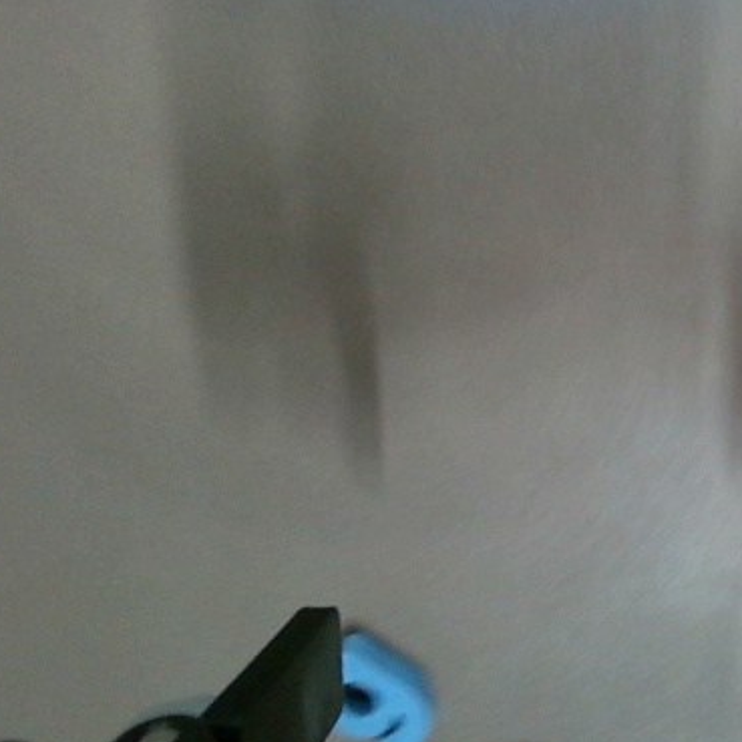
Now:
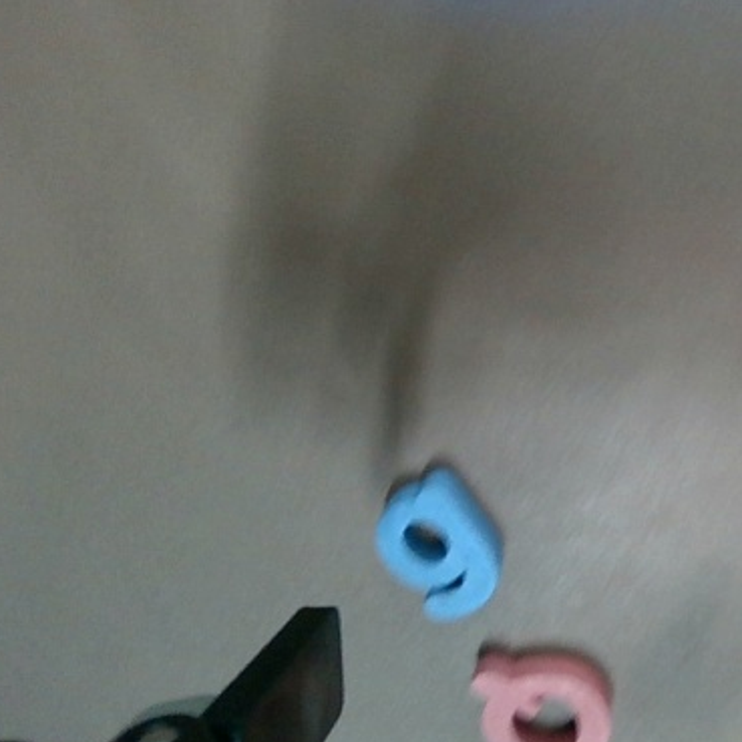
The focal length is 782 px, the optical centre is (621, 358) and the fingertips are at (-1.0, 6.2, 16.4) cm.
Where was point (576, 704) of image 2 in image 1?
out of view
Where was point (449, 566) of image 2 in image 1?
[383, 713]
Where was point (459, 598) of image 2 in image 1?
[403, 737]
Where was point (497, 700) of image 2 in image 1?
out of view
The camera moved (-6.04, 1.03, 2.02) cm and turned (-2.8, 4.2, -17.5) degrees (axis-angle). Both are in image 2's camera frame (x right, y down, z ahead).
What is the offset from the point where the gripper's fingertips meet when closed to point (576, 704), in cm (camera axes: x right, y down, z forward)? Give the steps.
In image 1: out of view, so can't triangulate
Estimated depth ≈ 19.5 cm
Right of the camera = (x − centre x) × depth / focal length = (576 − 621) × 19.5 / 782 = -1.1 cm
Down from the camera = (y − centre y) × depth / focal length = (704 − 358) × 19.5 / 782 = 8.6 cm
Offset = (right, down, depth) − fingertips = (-1.1, 8.6, 19.5) − (-1.0, 6.2, 16.4) = (-0.1, 2.4, 3.1) cm
Is that point where the fingertips would close? no
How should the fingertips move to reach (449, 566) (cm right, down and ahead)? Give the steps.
In image 1: (383, 713)
Lens distortion: small
Without the rotation = (383, 713) rotated by (2.8, -4.2, 17.5) degrees = (232, 581)
Shift in x = 232 − 449 = -217 px
Pixels from centre = 232 − 621 = -389 px
Depth = (focal length × move right − pixels from centre × move ahead) / shift = (782 × (-6.04) − (-389) × 2.02) / (-217) = (-4723.28 − (-785.78)) / (-217) = -3937.5 / (-217) = 18.1 cm
Right of the camera = (x − centre x) × depth / focal length = (449 − 621) × 18.1 / 782 = -4.0 cm
Down from the camera = (y − centre y) × depth / focal length = (566 − 358) × 18.1 / 782 = 4.8 cm
Offset = (right, down, depth) − fingertips = (-4.0, 4.8, 18.1) − (-1.0, 6.2, 16.4) = (-3.0, -1.4, 1.7) cm
Is that point where the fingertips would close? no
